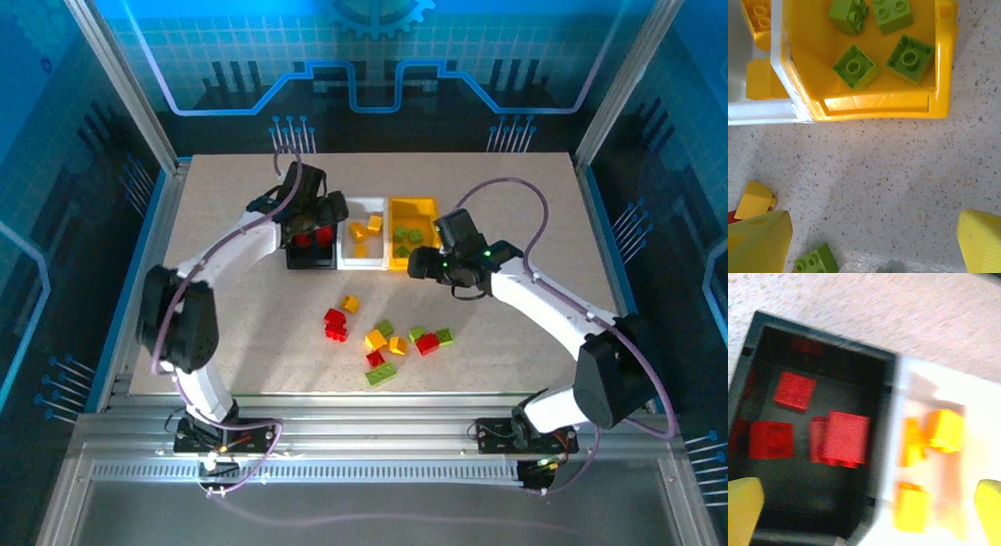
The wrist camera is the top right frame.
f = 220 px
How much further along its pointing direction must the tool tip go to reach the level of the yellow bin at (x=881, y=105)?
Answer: 10.9 cm
